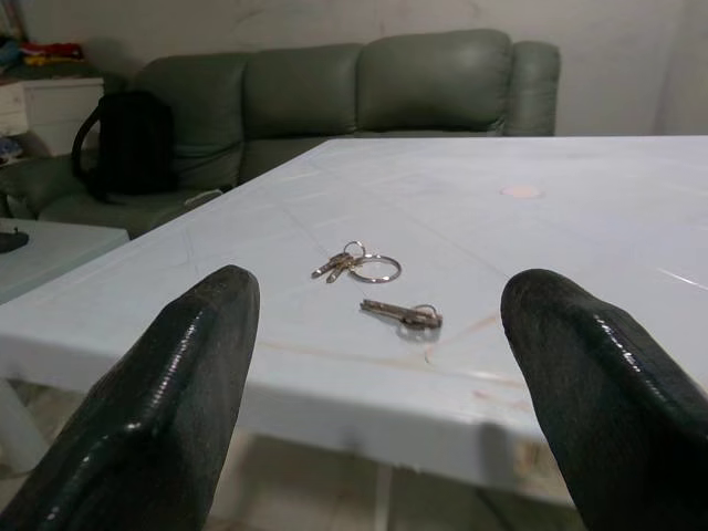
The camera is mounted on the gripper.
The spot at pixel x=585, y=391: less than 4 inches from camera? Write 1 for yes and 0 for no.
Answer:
1
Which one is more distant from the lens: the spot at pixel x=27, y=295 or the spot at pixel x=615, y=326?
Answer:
The spot at pixel x=27, y=295
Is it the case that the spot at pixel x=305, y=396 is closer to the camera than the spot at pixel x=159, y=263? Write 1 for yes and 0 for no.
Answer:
1
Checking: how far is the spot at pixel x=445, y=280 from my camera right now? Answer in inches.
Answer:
12.9 inches
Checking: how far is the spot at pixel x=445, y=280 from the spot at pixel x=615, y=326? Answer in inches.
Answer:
10.2 inches
